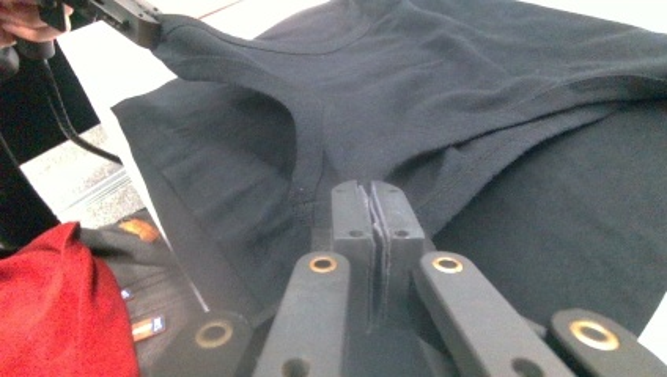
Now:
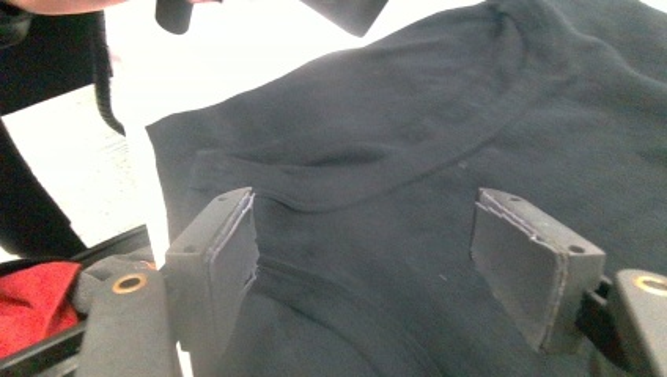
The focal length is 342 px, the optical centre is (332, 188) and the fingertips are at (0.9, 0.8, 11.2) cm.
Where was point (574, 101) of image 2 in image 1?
[386, 31]
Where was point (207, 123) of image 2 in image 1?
[153, 104]
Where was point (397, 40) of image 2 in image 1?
[281, 27]
